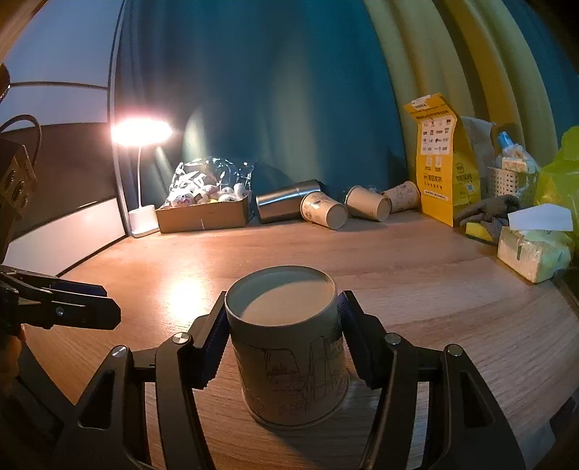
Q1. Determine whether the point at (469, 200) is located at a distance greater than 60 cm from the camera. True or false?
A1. False

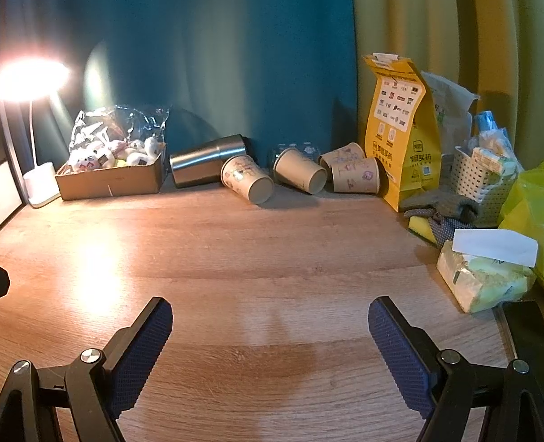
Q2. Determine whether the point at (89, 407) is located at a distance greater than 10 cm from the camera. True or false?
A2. False

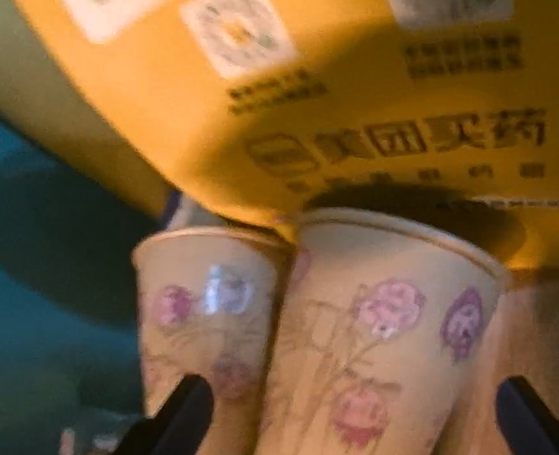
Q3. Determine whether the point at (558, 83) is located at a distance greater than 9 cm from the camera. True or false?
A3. False

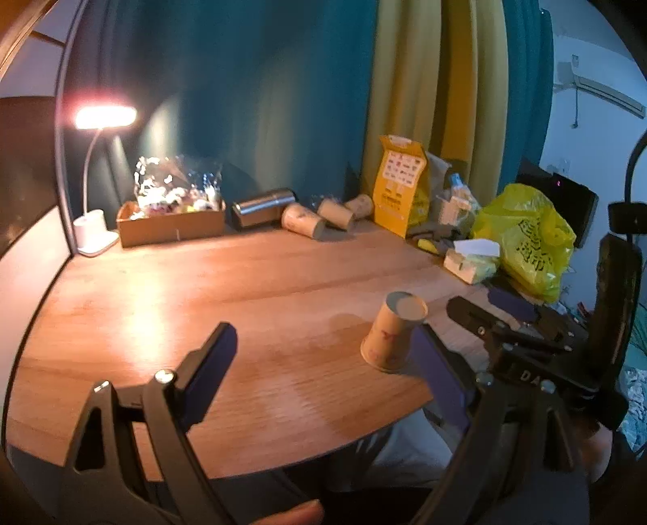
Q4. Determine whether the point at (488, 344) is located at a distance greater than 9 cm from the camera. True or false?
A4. True

